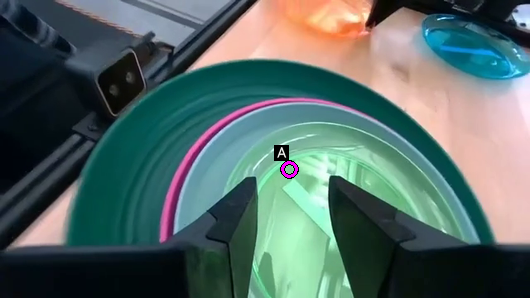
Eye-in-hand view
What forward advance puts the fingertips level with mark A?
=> About 6.2cm.
